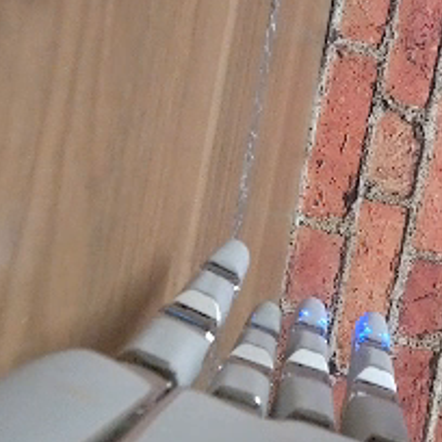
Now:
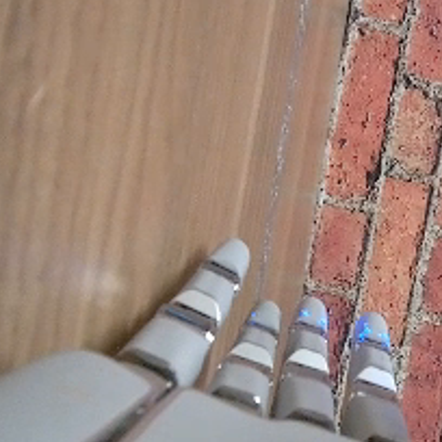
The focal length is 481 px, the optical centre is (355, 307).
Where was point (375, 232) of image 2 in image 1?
[352, 254]
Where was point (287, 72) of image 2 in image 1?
[249, 100]
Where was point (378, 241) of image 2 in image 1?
[354, 263]
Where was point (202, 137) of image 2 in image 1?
[137, 179]
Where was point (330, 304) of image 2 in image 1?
hidden
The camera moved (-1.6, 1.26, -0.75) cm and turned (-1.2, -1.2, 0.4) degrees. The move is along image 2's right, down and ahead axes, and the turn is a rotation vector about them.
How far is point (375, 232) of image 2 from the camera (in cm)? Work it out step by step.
Match in image 1: (352, 254)
Lens distortion: small, but non-square pixels can throw off triangulation
Estimated depth: about 57.0 cm
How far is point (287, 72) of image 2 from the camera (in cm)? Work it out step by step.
Match in image 1: (249, 100)
Lens distortion: small, but non-square pixels can throw off triangulation
Estimated depth: about 28.8 cm
